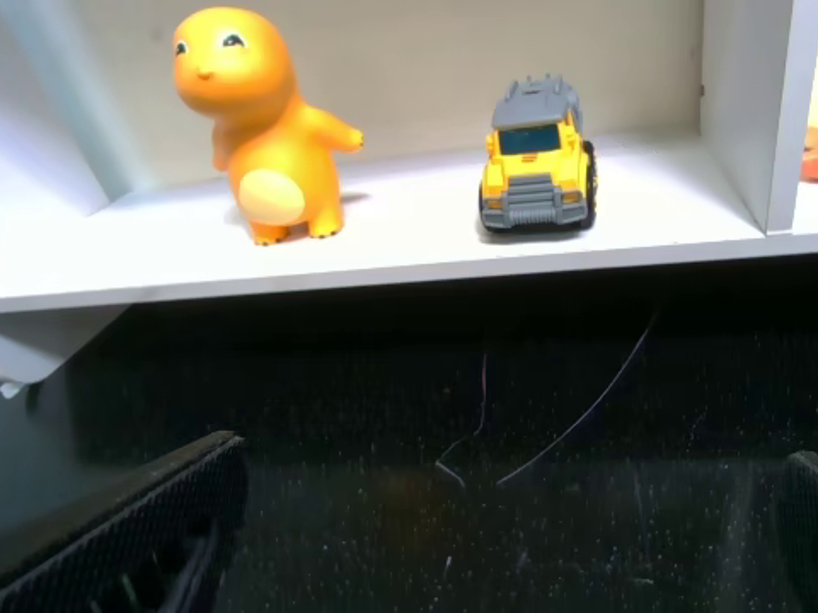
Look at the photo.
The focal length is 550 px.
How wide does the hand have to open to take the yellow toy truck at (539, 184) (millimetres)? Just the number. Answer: 58
